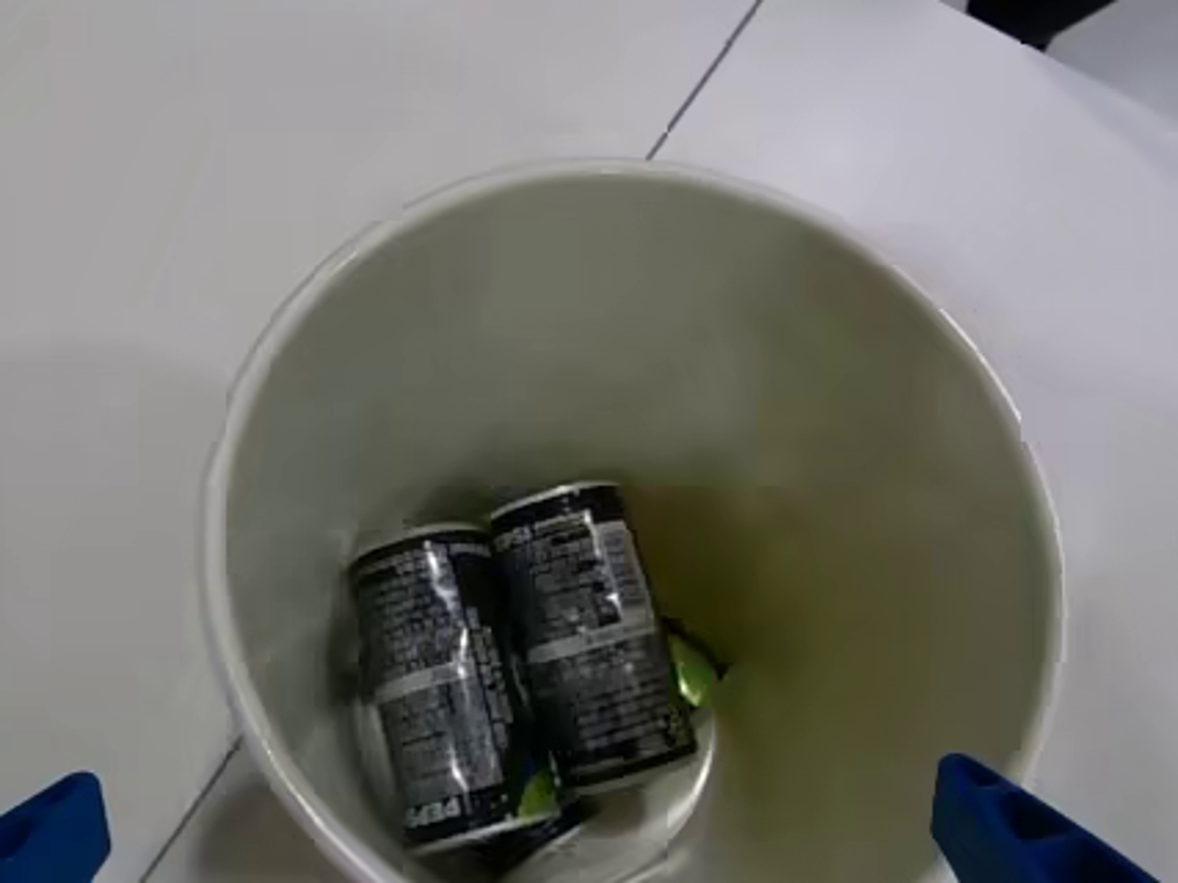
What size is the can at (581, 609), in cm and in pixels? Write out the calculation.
Real size: about 9.5 cm
Endpoints: (547, 493), (633, 781)
Size in pixels = sqrt((633 - 547)^2 + (781 - 493)^2) = 301 px
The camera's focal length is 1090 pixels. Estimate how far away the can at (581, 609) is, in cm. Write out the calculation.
Depth = focal length * real size / size in pixels = 1090 * 9.5 / 301 = 34.4 cm
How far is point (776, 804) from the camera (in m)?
0.39
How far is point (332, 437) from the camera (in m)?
0.31
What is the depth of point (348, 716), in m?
0.36
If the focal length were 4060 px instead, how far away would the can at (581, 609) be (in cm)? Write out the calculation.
Depth = focal length * real size / size in pixels = 4060 * 9.5 / 301 = 128.1 cm
